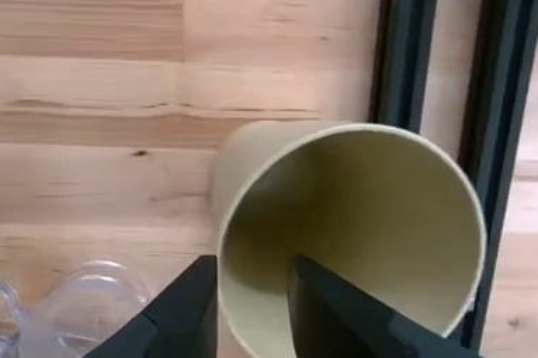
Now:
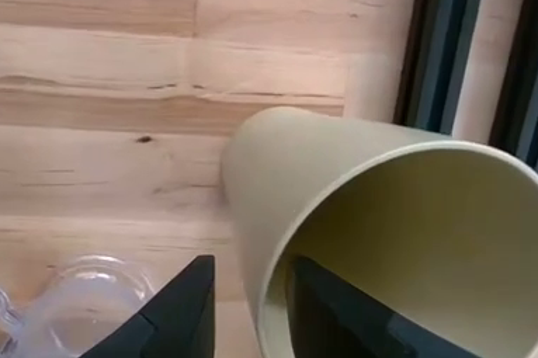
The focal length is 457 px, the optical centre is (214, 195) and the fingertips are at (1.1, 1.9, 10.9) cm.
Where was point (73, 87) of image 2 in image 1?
[77, 108]
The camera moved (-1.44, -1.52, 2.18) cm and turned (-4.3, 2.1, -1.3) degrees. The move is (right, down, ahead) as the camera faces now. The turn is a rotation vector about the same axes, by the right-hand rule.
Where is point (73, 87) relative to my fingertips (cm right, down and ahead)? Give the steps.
Match in image 1: (77, 108)
Lens distortion: small
Without the rotation = (77, 108) rotated by (4.3, -2.1, 1.3) degrees = (58, 67)
Disparity in y = 67 − 87 = -20 px
Pixels from centre = 67 − 195 = -128 px
Depth = (focal length × move down − pixels from centre × move ahead) ÷ disparity = (457 × (-1.52) − (-128) × 2.18) ÷ (-20) = (-694.64 − (-279.04)) ÷ (-20) = -415.6 ÷ (-20) = 20.8 cm
Right of the camera = (x − centre x) × depth ÷ focal length = (73 − 214) × 20.8 ÷ 457 = -6.4 cm
Down from the camera = (y − centre y) × depth ÷ focal length = (87 − 195) × 20.8 ÷ 457 = -4.9 cm
From the fingertips = (right, down, depth) − fingertips = (-6.4, -4.9, 20.8) − (1.1, 1.9, 10.9) = (-7.5, -6.8, 9.9) cm
If I closed now, would that point be between the fingertips? no
